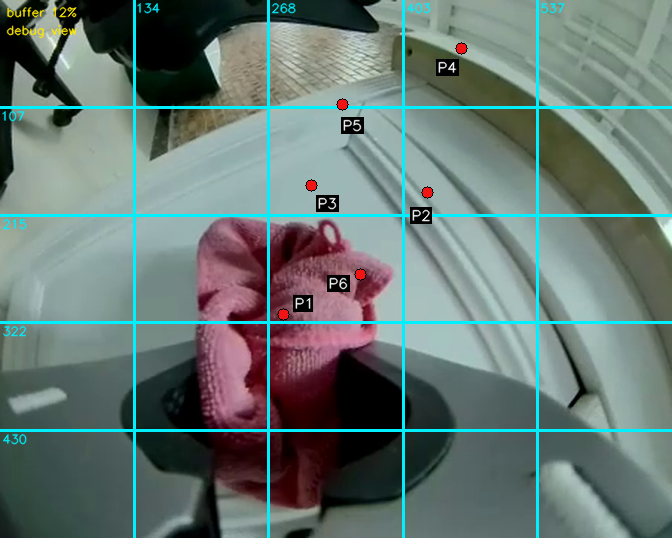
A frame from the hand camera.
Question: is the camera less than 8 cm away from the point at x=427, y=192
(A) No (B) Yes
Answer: (A) No

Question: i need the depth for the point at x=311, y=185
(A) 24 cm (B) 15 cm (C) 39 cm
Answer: (B) 15 cm

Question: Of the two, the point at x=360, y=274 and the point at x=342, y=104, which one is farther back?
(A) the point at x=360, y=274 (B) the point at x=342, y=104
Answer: (B) the point at x=342, y=104

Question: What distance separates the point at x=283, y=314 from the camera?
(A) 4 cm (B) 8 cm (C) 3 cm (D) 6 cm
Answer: (B) 8 cm

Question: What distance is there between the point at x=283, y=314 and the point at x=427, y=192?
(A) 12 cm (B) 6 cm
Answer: (A) 12 cm

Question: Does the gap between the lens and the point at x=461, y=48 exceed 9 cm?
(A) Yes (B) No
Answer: (A) Yes

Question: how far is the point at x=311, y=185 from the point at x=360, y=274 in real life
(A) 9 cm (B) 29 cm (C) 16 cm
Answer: (A) 9 cm

